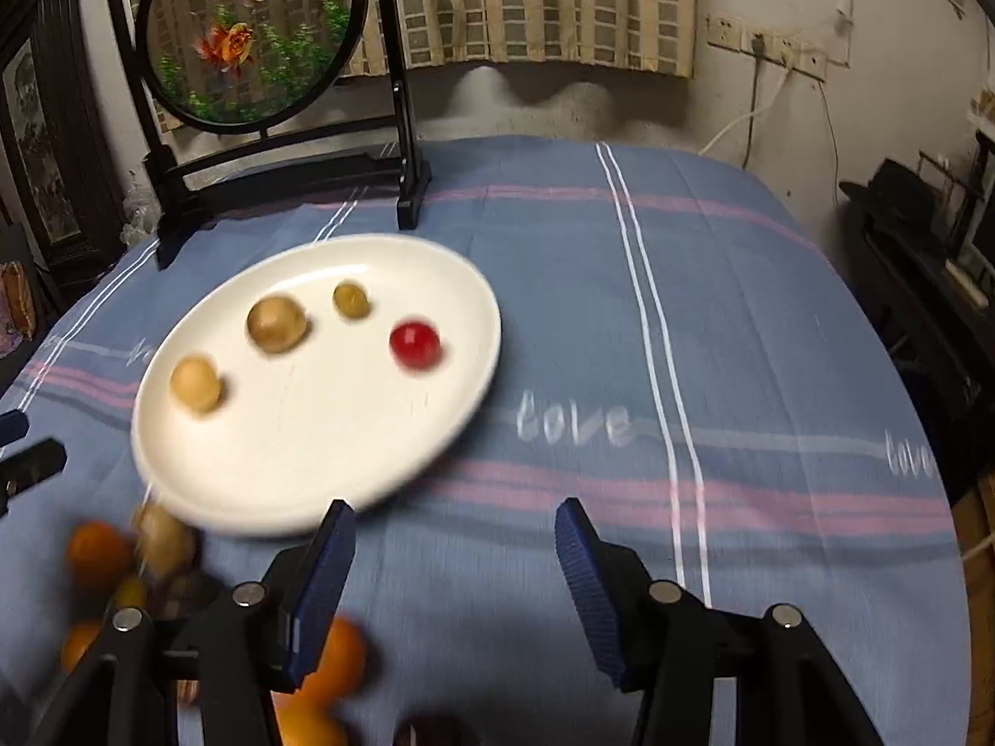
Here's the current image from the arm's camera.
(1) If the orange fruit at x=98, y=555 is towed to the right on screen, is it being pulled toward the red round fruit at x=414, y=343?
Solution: yes
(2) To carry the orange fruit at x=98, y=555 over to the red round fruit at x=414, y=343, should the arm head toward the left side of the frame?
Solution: no
